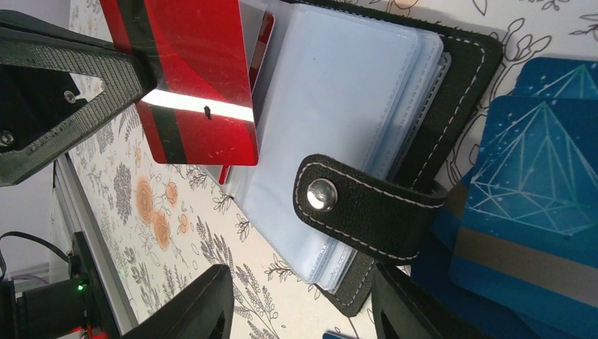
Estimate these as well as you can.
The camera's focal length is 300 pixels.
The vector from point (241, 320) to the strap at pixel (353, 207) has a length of 124 mm.
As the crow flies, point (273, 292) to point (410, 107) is 110 mm.
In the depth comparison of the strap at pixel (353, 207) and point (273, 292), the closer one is the strap at pixel (353, 207).
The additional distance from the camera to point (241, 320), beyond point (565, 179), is 100 mm.
